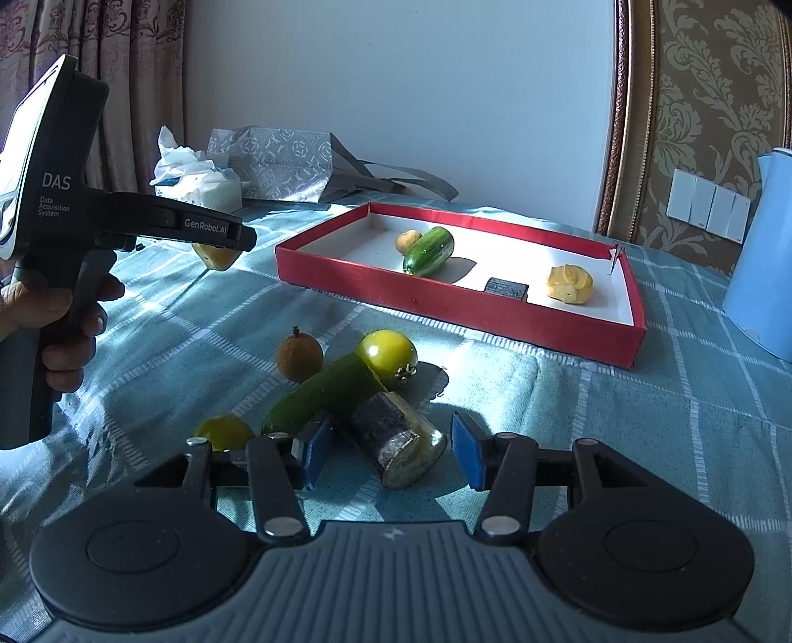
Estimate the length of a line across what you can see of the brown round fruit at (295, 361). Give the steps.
Real span ≈ 2.9 cm
Edge pixels: (284, 376), (315, 338)
Span in the image = √((315 − 284)² + (376 − 338)²) = 49 px
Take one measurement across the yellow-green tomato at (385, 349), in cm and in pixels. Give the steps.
Real span ≈ 3.4 cm
Edge pixels: (370, 332), (408, 376)
Span in the image = √((408 − 370)² + (376 − 332)²) = 58 px
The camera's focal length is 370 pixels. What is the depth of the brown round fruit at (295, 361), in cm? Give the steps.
Depth = focal length × real span / span in the image = 370 × 2.9 / 49 = 21.9 cm
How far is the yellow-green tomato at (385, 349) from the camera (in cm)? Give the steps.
Depth = focal length × real span / span in the image = 370 × 3.4 / 58 = 21.7 cm
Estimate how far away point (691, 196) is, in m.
0.453
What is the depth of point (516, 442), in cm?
8.7
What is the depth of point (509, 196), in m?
0.703
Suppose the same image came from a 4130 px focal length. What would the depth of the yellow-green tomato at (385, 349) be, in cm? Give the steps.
Depth = focal length × real span / span in the image = 4130 × 3.4 / 58 = 242.1 cm
